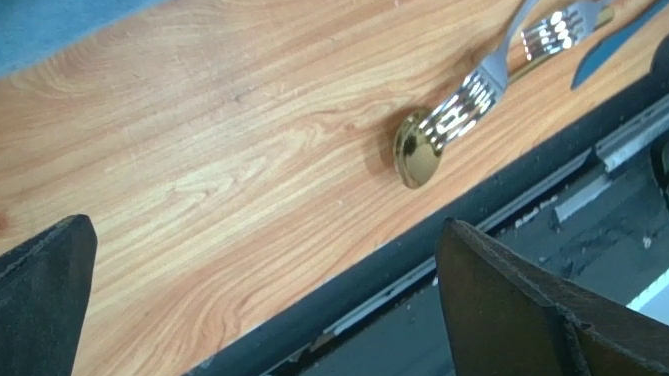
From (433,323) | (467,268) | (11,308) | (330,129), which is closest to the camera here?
(11,308)

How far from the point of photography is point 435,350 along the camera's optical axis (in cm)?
41.8

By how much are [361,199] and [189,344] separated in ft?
0.399

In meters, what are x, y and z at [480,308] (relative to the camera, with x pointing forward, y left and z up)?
(0.121, -0.026, -0.022)

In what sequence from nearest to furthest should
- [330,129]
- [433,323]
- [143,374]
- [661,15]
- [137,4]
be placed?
[137,4] < [143,374] < [330,129] < [433,323] < [661,15]

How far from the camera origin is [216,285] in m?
0.331

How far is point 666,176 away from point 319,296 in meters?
0.290

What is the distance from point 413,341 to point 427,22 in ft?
0.627

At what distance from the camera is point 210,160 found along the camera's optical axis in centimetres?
31.6

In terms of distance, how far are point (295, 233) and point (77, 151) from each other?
4.86 inches

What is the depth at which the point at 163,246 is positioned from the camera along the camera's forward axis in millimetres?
311

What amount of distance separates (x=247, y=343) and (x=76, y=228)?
0.238 m

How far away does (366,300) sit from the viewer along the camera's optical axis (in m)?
0.399

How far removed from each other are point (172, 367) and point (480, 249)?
0.797 feet

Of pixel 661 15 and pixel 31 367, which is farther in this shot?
pixel 661 15

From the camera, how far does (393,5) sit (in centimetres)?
35.6

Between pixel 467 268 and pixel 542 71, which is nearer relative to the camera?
pixel 467 268

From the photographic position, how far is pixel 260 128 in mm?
327

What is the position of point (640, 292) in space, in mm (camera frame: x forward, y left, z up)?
(517, -228, -78)

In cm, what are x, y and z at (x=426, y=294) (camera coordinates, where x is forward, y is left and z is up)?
(40.8, -5.5, -6.5)

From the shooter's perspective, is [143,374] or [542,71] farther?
[542,71]

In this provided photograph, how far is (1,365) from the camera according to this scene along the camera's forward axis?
3.71 inches

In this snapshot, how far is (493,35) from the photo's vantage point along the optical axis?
399 millimetres
